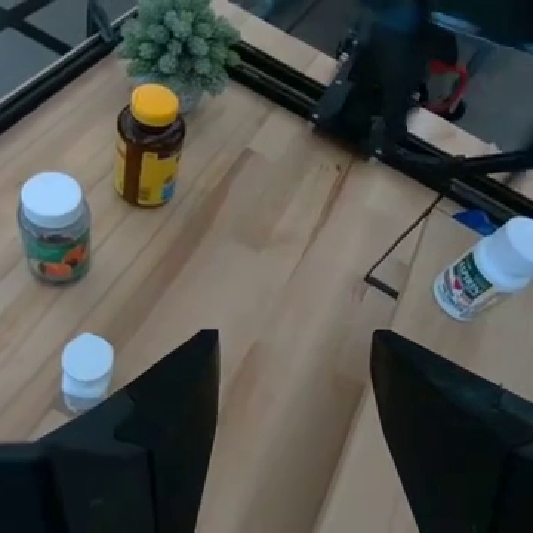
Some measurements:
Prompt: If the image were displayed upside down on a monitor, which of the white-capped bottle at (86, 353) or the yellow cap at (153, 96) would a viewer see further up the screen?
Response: The white-capped bottle.

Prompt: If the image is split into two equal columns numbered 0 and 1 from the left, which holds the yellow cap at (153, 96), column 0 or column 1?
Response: Column 0.

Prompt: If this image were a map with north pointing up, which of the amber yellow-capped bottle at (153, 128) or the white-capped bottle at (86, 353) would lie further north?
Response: The amber yellow-capped bottle.

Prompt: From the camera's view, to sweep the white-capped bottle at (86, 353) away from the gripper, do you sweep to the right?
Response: No.

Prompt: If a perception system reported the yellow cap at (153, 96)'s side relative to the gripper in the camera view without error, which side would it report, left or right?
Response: Left.

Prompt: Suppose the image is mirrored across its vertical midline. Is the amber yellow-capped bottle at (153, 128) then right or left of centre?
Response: Right.

